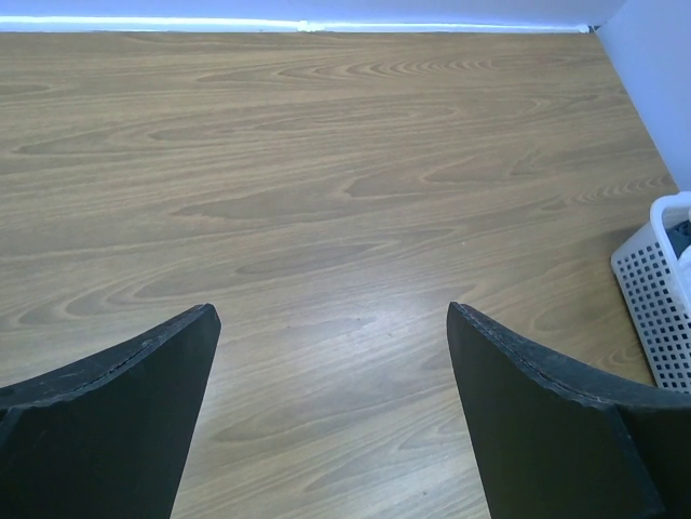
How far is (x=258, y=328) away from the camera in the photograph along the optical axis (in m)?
0.41

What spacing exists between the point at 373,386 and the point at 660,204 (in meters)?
0.39

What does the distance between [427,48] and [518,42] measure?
6.93 inches

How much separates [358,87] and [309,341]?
33.5cm

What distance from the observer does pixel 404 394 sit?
43.2cm

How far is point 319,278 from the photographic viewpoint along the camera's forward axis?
1.465 feet

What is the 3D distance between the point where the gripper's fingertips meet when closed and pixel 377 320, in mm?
305

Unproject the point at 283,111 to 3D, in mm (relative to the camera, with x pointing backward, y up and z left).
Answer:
(-501, 183, 77)

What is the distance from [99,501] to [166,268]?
353mm

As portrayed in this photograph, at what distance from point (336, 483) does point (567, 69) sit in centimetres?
70.0

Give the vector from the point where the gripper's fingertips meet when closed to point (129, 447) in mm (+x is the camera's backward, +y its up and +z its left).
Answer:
(60, -23, 41)

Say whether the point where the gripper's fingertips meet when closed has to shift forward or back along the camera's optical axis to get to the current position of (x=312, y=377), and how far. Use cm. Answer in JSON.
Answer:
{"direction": "forward", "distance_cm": 26.2}

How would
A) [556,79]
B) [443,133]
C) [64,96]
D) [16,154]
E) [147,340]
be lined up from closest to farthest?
[147,340] < [16,154] < [64,96] < [443,133] < [556,79]

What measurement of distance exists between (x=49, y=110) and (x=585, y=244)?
2.147 feet

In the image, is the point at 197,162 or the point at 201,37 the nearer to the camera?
the point at 197,162

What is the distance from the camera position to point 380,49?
57.8 centimetres

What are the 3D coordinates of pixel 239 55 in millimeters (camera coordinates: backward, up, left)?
(-509, 254, 133)

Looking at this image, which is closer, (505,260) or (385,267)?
(385,267)

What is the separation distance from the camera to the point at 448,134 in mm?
563

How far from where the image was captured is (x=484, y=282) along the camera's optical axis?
0.50m

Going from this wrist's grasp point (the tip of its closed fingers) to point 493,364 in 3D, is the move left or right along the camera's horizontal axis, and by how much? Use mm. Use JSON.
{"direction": "right", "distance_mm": 41}

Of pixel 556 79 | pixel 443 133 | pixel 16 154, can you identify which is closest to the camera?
pixel 16 154

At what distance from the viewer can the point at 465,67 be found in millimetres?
615

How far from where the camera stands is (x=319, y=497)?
0.38 m

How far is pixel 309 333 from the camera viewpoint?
1.395ft

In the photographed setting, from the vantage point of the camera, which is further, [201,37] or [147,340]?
[201,37]

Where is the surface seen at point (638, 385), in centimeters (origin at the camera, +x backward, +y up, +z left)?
(-7.7, -2.2, -5.4)
